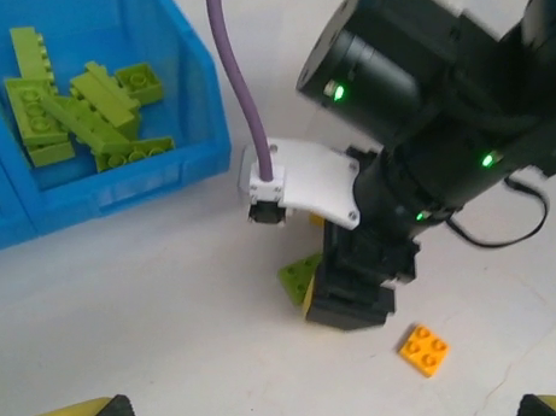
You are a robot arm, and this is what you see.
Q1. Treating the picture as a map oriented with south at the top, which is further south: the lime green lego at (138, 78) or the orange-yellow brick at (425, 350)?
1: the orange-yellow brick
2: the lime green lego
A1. 2

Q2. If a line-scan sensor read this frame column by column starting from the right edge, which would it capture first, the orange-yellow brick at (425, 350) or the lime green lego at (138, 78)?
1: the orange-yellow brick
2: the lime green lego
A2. 1

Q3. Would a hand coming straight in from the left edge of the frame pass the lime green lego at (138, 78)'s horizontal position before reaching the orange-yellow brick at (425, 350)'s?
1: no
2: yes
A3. 2

